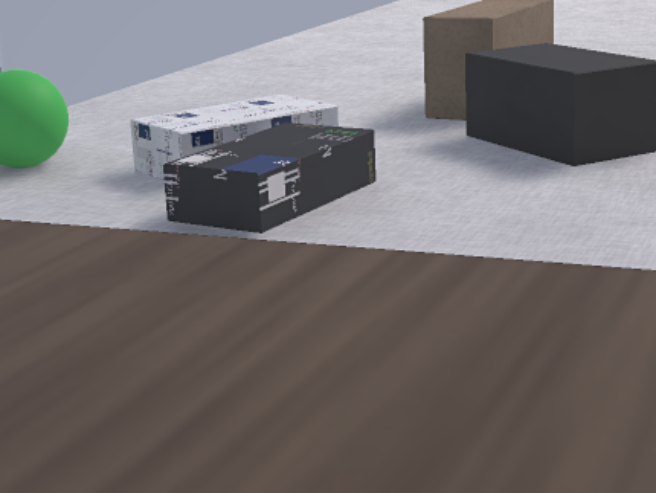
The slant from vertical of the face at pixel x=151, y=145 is 0 degrees.
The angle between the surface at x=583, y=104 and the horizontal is 90 degrees.
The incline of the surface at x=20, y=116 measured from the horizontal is 78 degrees.
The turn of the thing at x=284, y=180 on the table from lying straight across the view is 58 degrees.
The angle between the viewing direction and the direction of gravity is 73 degrees.
